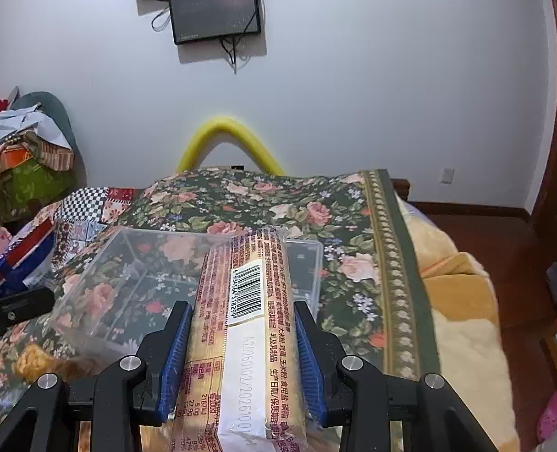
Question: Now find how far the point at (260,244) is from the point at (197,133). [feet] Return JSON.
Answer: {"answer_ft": 4.4}

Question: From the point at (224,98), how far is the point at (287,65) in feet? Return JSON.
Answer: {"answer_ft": 1.1}

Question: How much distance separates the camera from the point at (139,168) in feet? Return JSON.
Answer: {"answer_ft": 4.7}

